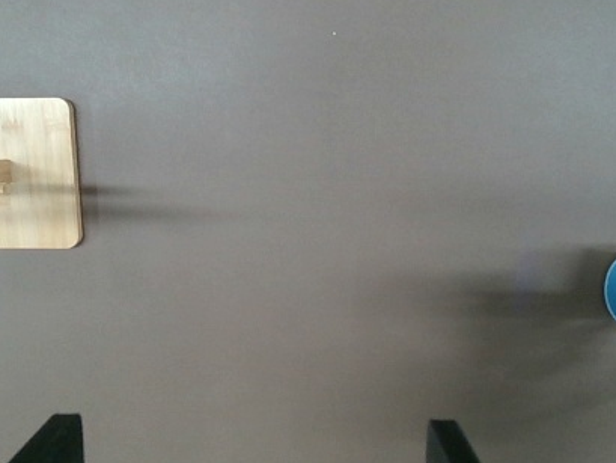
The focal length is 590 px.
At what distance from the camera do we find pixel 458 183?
62.4 centimetres

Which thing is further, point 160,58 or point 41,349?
point 41,349

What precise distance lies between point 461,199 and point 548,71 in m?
0.157

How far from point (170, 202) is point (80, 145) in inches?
4.44

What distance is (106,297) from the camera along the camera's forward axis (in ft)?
2.115

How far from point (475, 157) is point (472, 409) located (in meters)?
0.287

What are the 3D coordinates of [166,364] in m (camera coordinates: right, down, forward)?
(-0.161, 0.151, 0.659)

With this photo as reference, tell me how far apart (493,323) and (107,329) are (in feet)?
1.416

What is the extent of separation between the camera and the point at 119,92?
60.3 cm

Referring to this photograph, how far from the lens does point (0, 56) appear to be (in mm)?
595

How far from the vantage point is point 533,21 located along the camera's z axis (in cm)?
59.5

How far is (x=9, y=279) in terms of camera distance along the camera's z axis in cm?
64.0

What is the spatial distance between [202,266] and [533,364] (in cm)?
38.7

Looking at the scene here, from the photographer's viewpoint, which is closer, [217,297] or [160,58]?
[160,58]

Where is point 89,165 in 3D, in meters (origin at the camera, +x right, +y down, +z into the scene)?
(-0.234, -0.071, 0.617)

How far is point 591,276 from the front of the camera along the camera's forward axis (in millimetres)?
645

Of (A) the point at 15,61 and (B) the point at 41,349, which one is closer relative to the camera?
(A) the point at 15,61

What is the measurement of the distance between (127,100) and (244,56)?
131mm

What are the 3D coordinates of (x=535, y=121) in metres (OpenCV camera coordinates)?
(0.237, -0.115, 0.614)

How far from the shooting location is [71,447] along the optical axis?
0.468ft

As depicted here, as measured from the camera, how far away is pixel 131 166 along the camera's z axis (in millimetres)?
618
